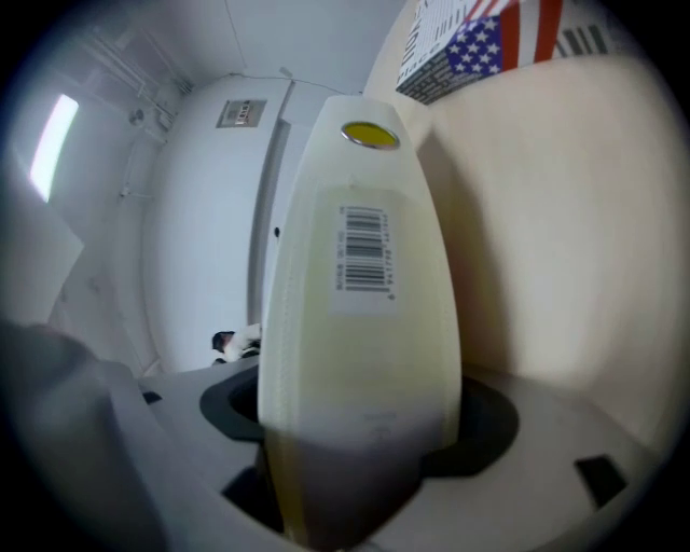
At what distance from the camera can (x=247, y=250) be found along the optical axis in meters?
1.555

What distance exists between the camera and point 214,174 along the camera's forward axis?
1309mm

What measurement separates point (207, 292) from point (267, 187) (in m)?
1.375

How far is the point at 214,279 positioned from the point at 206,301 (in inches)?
11.27

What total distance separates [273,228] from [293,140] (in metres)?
1.093

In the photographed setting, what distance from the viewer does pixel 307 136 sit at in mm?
1575

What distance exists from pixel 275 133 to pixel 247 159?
18.69 inches

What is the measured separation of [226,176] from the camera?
1.356 metres

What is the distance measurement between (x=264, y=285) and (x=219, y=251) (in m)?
0.623

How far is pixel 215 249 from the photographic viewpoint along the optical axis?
4.788 feet

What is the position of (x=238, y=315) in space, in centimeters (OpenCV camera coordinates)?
(-123.6, 45.6, 162.7)

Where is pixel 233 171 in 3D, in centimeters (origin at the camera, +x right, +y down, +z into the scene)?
(-122.7, -111.5, 136.6)

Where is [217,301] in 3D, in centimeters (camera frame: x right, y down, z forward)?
(-147.3, 29.4, 154.5)

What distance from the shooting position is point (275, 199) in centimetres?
163.1

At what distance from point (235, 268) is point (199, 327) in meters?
0.894

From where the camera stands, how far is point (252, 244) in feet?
5.235

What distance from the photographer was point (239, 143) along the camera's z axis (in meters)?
1.314

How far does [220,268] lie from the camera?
150.9 cm
